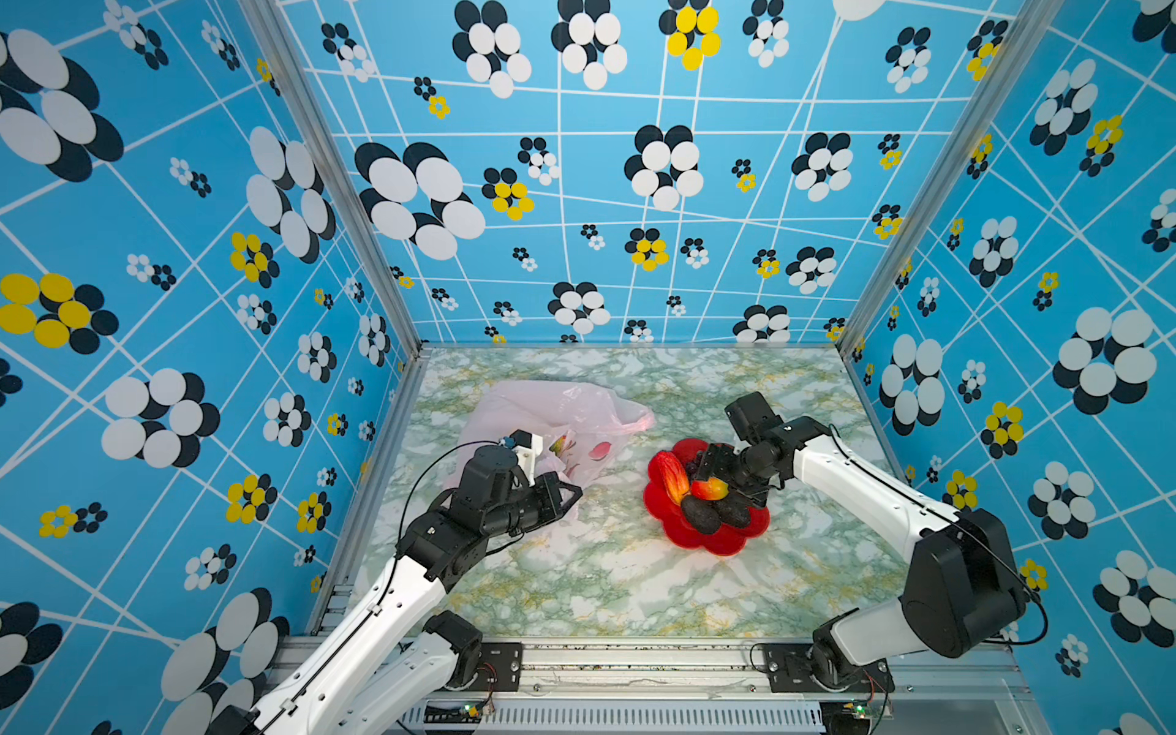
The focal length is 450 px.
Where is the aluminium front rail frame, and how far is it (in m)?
(588, 687), 0.739 m
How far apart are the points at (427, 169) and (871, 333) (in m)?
1.113
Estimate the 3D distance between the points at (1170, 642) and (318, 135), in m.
1.461
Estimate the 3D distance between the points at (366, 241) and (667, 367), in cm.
76.5
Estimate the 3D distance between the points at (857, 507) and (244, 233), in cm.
93.6
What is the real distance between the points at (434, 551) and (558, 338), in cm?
81.3
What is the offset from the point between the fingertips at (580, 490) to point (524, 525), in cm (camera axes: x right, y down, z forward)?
-7.4, 2.4, -10.4
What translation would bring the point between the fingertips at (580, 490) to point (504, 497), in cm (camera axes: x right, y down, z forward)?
-9.1, -2.9, -15.8
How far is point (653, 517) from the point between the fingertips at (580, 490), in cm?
21.1
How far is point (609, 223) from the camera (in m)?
1.000
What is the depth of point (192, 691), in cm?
62.0
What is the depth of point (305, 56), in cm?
75.7
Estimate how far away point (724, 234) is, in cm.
102.3
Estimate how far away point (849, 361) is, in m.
1.249
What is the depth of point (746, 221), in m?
0.996
